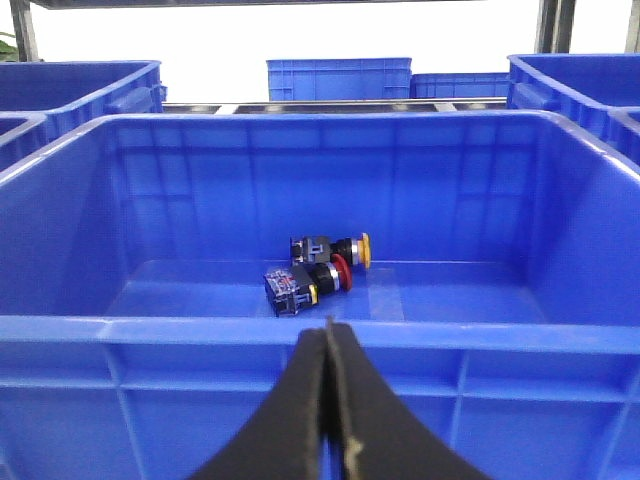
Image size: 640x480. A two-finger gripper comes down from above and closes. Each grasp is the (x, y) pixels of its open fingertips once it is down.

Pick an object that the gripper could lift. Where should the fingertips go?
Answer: [[261, 297], [355, 279]]

